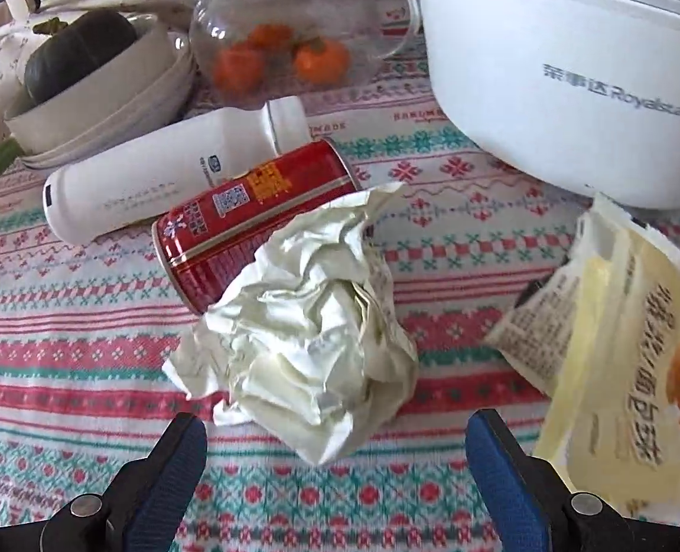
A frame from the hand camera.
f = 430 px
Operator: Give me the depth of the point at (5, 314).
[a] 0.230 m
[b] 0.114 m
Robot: [a] 0.230 m
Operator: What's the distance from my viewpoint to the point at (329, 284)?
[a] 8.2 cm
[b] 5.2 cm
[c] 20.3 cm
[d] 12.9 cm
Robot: [d] 12.9 cm
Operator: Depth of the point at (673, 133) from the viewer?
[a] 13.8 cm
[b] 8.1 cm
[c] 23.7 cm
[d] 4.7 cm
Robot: [a] 13.8 cm
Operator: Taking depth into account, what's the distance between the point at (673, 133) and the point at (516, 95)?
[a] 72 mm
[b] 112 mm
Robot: [a] 72 mm
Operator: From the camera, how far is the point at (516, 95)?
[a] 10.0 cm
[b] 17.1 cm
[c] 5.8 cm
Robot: [b] 17.1 cm
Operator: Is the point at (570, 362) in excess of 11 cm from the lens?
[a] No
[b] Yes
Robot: [b] Yes
